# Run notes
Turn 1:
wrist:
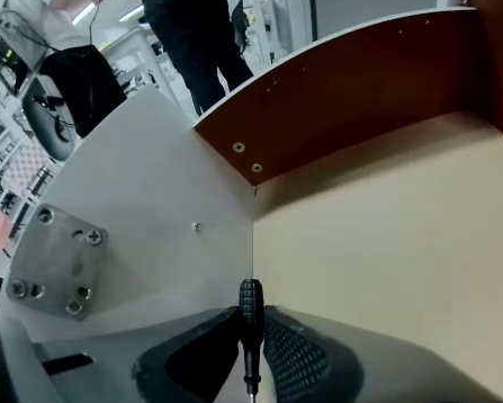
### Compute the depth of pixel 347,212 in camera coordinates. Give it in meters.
0.128 m

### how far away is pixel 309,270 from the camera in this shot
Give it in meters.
0.123 m

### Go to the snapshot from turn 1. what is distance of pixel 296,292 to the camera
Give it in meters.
0.120 m

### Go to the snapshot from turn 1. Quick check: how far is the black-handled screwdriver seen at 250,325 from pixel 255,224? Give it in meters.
0.107 m

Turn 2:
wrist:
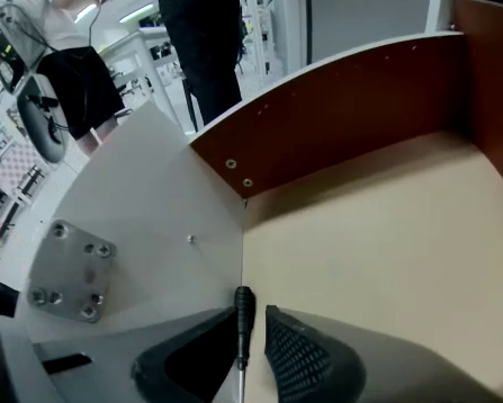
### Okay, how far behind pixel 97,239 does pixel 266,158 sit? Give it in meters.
0.106 m

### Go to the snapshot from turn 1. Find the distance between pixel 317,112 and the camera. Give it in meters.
0.136 m

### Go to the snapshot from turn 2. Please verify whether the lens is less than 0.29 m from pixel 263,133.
Yes

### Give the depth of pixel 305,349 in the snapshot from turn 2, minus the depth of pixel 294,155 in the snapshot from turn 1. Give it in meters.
-0.119 m

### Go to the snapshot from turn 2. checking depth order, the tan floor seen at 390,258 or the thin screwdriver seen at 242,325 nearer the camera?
The tan floor

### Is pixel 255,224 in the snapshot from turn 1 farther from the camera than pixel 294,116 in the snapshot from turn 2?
Yes

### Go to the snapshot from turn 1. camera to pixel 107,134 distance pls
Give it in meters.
0.088 m

